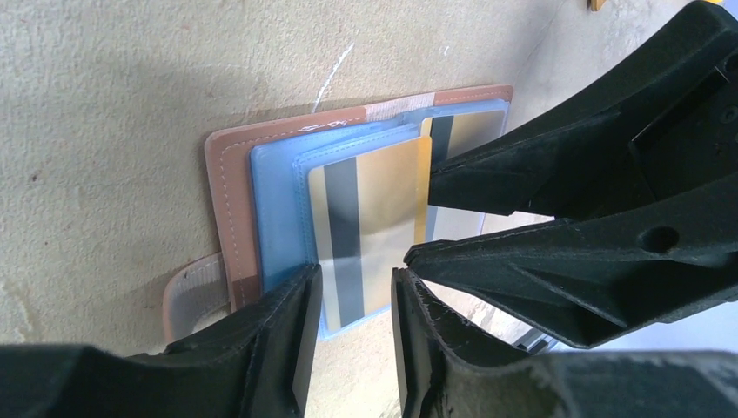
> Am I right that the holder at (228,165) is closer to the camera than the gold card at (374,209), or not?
yes
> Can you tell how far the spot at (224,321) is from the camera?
Close to 8.8 cm.
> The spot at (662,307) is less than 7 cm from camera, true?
no
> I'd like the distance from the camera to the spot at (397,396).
28.3 cm or so.
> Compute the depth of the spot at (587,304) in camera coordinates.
About 13.4 cm from the camera.
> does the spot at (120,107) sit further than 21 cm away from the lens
no
